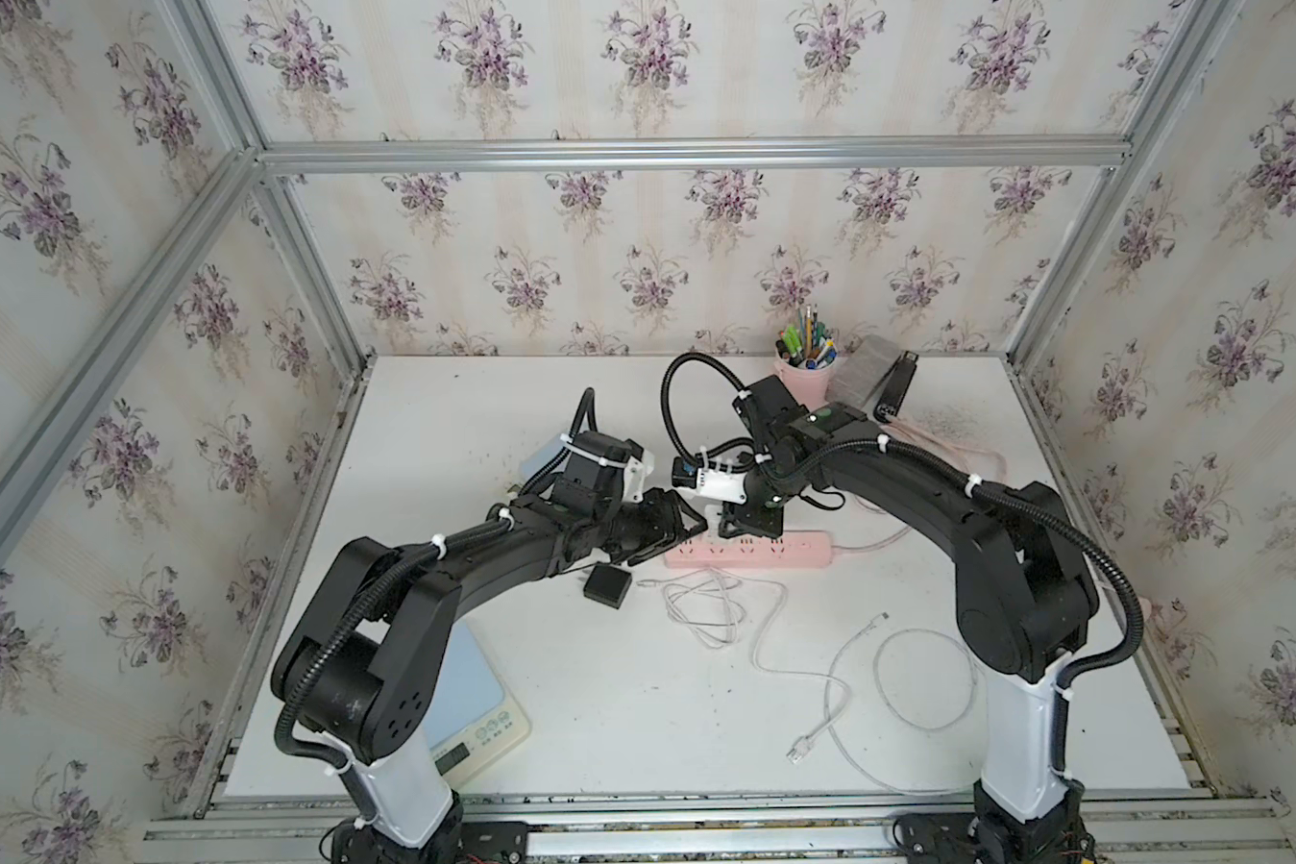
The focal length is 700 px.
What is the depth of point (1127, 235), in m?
1.010
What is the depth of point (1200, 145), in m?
0.885
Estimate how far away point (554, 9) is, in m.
0.855
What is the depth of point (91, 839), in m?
0.694
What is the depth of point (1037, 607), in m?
0.529
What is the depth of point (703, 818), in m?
0.776
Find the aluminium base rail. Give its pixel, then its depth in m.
(1229, 852), 0.762 m
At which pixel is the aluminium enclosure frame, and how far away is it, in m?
(266, 155), 0.935 m
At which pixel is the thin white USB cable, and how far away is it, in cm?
(833, 662), 88.3 cm
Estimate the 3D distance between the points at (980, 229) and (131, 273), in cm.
111.6
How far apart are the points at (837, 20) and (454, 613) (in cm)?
82.0
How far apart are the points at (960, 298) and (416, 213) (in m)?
0.887
